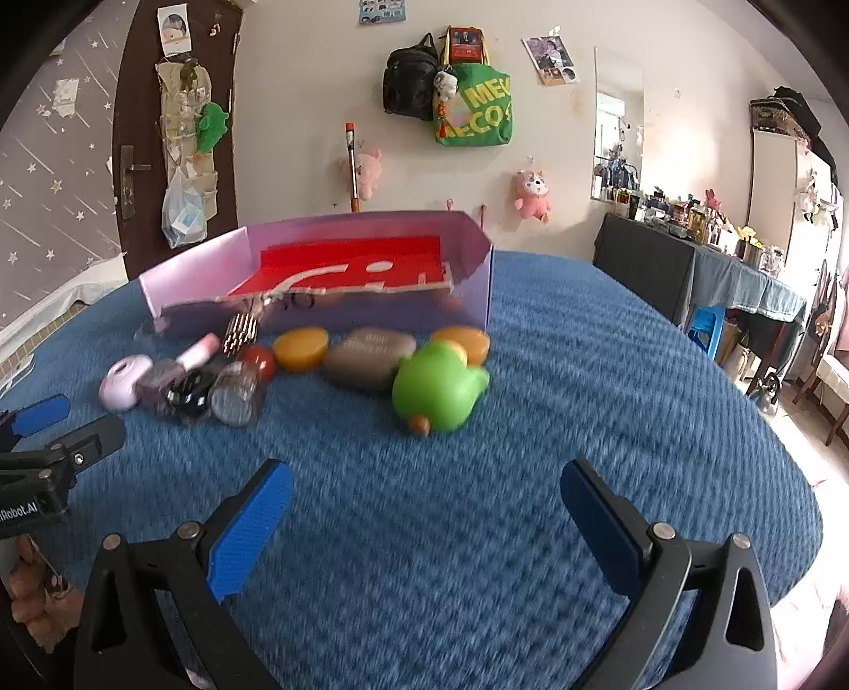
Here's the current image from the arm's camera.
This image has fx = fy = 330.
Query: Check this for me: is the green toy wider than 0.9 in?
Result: Yes
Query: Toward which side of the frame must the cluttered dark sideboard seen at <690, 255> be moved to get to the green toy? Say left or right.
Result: Left
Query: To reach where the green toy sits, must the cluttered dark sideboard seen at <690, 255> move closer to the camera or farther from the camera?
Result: Closer
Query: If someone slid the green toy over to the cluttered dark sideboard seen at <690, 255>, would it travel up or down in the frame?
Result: Up
